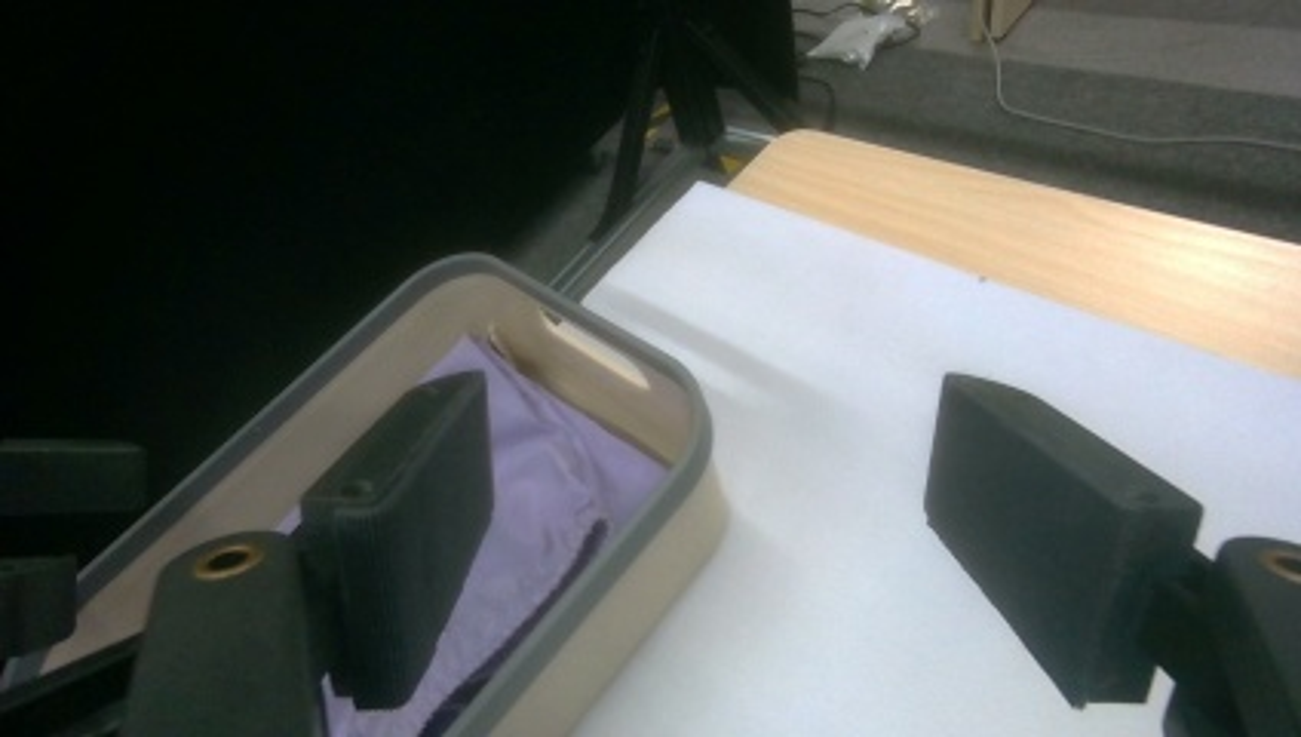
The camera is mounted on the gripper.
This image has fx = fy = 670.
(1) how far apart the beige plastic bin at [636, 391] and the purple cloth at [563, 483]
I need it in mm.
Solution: About 59 mm.
